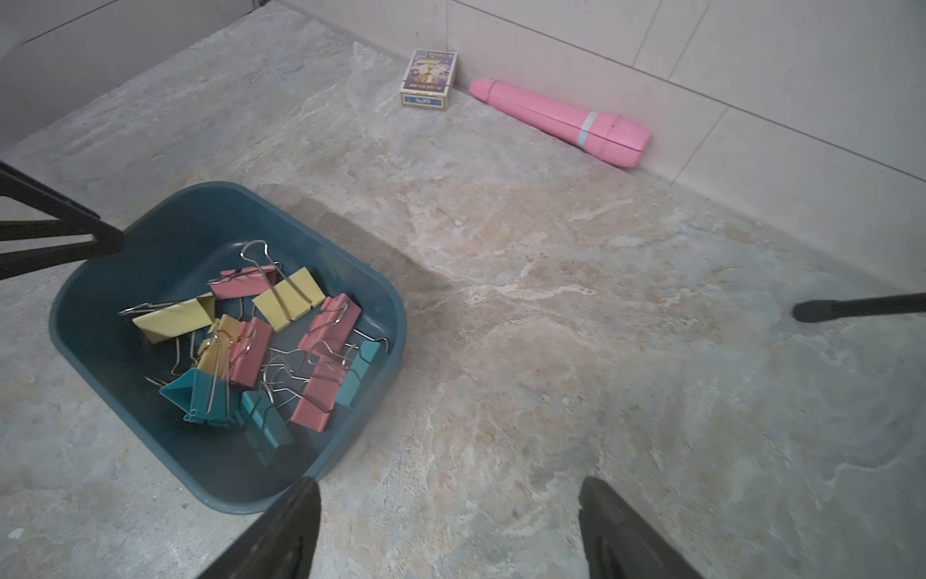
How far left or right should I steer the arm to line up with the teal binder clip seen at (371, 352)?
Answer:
6.3 centimeters left
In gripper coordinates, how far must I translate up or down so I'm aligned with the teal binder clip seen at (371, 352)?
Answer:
5.8 centimeters down
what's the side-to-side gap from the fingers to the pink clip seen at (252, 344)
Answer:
16.3 centimeters left
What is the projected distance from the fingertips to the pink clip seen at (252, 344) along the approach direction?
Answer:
about 16.2 centimeters
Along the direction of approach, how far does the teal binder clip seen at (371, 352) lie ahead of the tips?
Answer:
about 15.2 centimeters
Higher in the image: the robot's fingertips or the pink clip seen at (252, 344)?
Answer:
the pink clip seen at (252, 344)
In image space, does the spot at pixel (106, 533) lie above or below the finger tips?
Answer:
below
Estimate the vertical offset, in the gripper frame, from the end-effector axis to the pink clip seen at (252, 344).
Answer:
5.7 centimeters down
